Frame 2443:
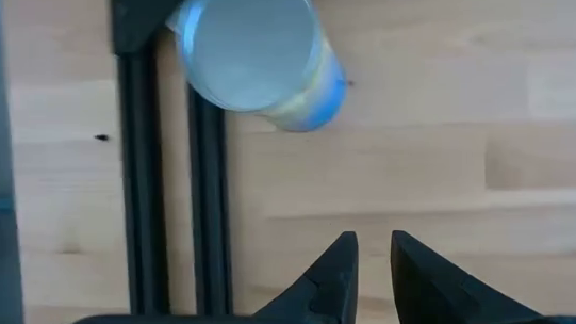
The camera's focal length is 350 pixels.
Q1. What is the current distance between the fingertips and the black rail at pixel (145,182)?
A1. Approx. 215 millimeters.

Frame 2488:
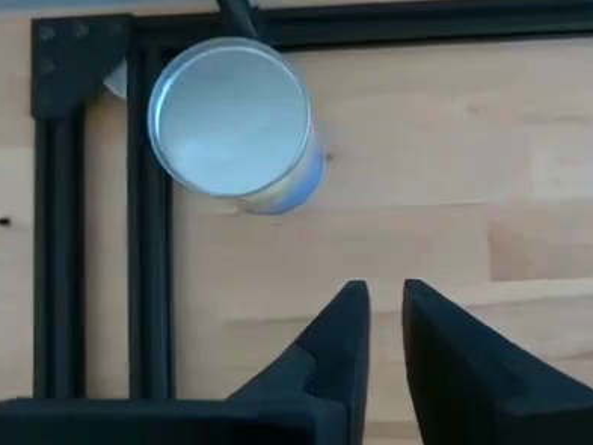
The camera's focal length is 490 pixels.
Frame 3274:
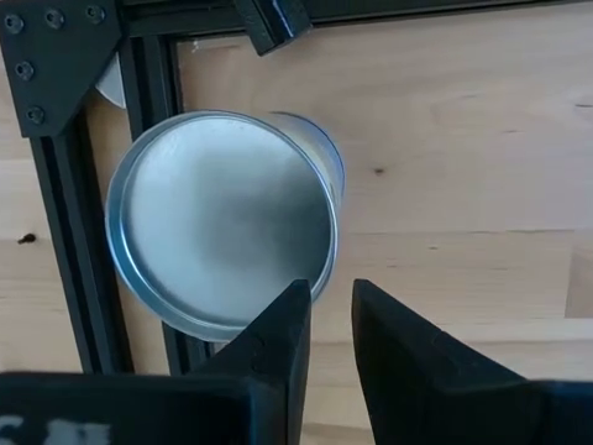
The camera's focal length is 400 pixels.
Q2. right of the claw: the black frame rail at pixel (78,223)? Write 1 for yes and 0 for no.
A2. 0

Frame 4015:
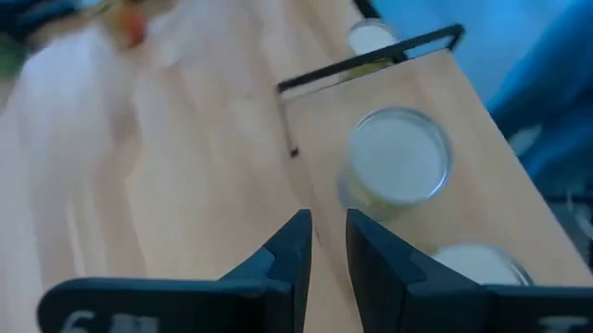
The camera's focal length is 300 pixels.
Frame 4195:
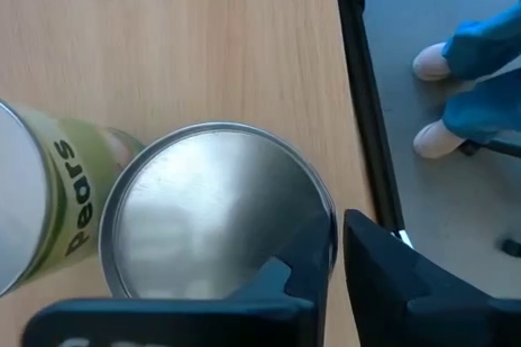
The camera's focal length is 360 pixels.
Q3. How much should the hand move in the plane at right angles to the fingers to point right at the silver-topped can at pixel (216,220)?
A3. Left: 33 millimeters, up: 5 millimeters.

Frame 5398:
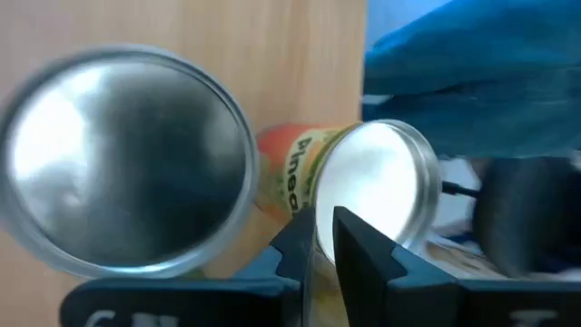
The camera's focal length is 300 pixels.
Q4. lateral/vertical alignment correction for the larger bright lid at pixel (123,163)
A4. Left: 60 millimeters, up: 27 millimeters.

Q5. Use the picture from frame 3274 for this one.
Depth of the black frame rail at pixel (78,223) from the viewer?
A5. Approx. 209 millimeters.

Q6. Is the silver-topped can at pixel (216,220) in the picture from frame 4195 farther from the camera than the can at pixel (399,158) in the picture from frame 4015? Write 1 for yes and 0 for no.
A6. 0

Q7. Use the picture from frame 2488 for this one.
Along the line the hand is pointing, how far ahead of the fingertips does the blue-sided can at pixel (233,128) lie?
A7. Approx. 109 millimeters.

